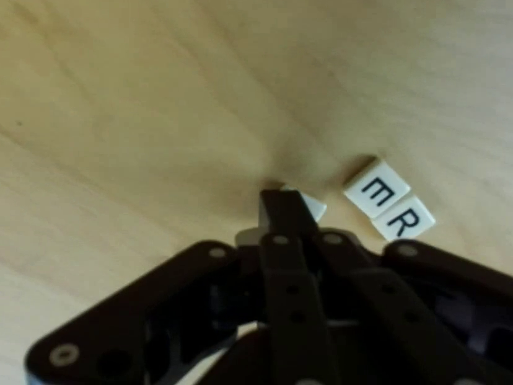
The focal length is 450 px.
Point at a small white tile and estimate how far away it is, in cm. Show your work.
Location: (375, 188)
Opposite edges: (356, 205), (396, 172)
Span in the image = √((396 - 356)² + (205 - 172)²) = 52 px
Actual span ≈ 1.9 cm
Distance from the camera = focal length × actual span / span in the image = 450 × 1.9 / 52 = 16.4 cm
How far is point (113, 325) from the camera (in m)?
0.093
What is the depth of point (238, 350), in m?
0.089
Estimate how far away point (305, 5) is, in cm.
14.0
